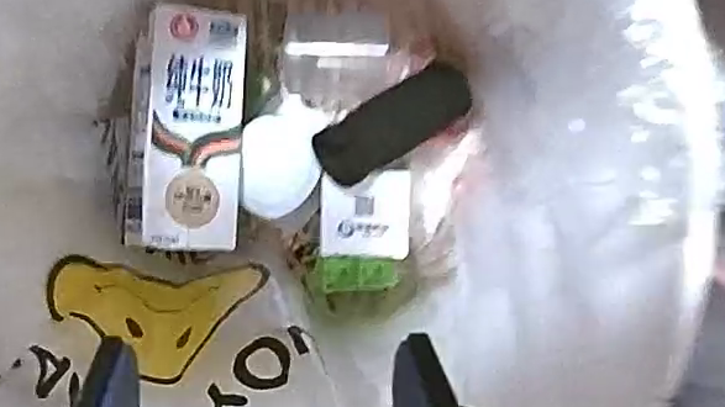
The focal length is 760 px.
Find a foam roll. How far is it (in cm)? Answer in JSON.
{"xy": [392, 122], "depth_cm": 37.4}
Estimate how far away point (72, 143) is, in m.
0.34
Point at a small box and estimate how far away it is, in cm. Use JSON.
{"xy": [364, 221], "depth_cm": 38.0}
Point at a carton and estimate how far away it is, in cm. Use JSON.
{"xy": [194, 143], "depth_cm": 37.4}
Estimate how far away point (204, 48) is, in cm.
38.0
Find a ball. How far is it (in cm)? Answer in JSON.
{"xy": [278, 168], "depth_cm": 38.4}
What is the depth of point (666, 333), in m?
0.14
